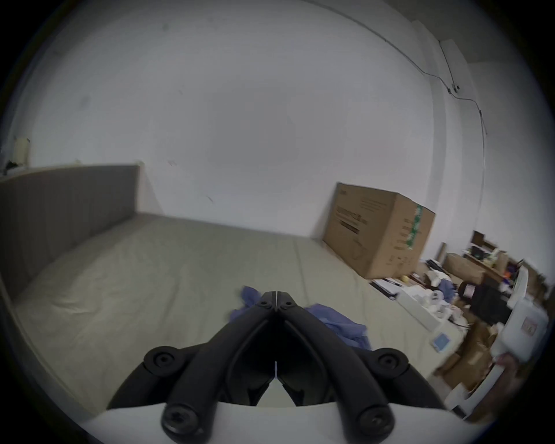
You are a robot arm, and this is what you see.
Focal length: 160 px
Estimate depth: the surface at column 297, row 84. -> Approximately 95.4 centimeters
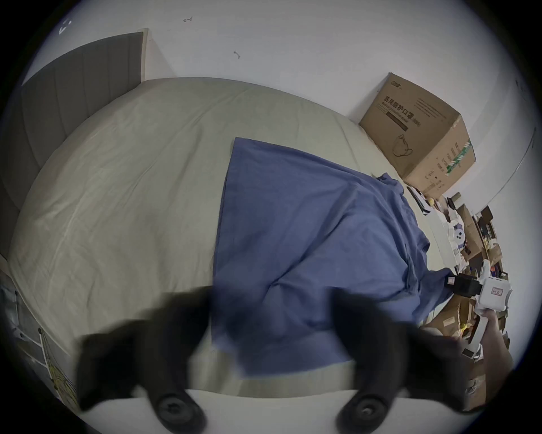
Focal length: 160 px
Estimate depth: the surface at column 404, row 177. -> Approximately 61.0 centimeters
